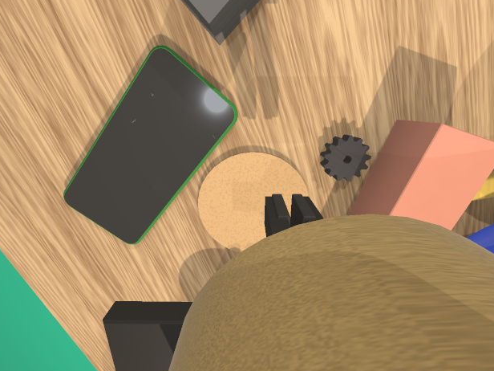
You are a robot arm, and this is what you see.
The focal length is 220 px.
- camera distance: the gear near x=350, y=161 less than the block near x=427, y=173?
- No
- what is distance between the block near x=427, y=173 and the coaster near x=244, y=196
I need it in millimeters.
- Straight line: 117 millimeters.
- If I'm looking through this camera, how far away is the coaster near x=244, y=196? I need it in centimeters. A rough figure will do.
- Depth: 18 centimeters.
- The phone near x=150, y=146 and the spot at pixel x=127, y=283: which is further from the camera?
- The spot at pixel x=127, y=283 is further away.
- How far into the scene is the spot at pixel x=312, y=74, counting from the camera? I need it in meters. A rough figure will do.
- Somewhere near 0.15 meters.
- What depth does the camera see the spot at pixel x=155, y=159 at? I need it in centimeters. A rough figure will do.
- The depth is 16 centimeters.
